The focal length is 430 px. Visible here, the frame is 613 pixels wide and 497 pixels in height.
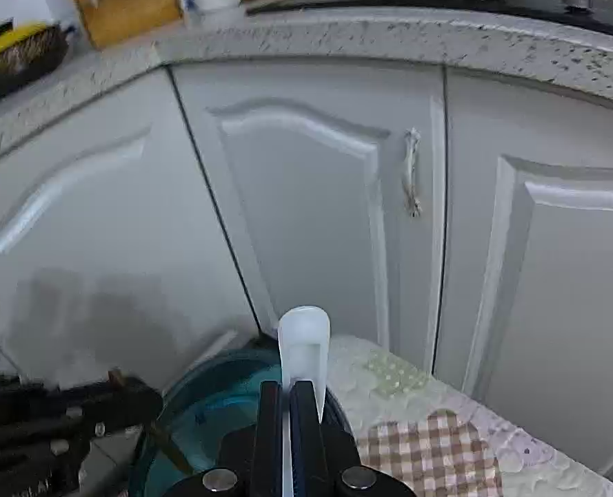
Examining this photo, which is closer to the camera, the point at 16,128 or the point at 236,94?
the point at 16,128

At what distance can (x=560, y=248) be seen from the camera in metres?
0.388

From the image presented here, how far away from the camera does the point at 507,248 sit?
43.7 cm

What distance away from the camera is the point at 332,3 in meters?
0.461

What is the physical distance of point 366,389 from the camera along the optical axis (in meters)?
0.348

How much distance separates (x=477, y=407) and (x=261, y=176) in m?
0.470

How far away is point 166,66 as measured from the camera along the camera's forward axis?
2.021 ft

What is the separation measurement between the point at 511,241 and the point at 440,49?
8.61 inches

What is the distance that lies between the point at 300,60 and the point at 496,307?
38.2 centimetres

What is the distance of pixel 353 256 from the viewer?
0.625 m

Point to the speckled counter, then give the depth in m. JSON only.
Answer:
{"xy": [409, 36], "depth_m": 0.342}

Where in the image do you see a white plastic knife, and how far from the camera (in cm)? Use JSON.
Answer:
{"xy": [303, 349], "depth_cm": 11.7}

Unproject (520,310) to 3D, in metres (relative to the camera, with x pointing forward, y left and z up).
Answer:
(0.470, -0.264, -0.070)

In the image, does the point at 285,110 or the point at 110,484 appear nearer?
the point at 285,110

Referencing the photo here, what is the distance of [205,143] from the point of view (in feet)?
2.277

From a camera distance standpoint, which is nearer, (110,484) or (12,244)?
(12,244)

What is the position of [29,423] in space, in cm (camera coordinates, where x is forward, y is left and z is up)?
(12.6, 10.5, -6.5)

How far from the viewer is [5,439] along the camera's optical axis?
112 millimetres

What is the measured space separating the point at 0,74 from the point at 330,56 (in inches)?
26.69
